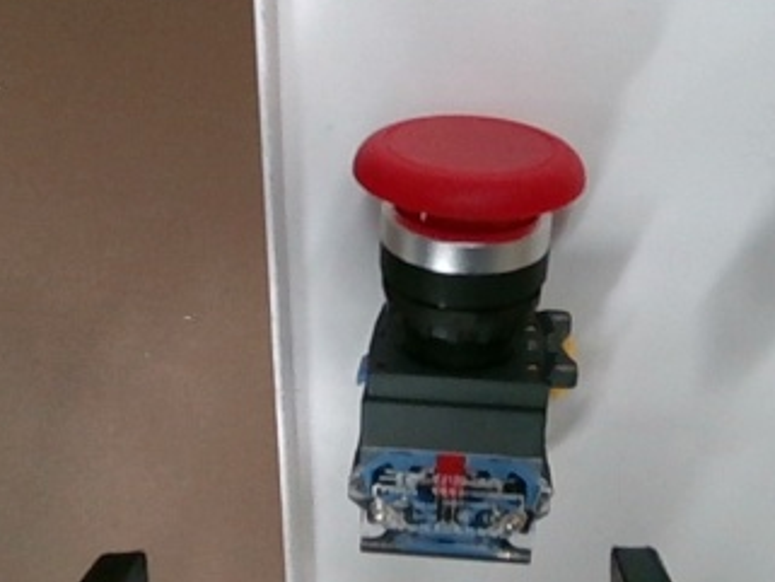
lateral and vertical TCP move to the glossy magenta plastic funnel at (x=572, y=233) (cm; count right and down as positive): no glossy magenta plastic funnel in view
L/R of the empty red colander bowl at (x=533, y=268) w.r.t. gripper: empty red colander bowl not found
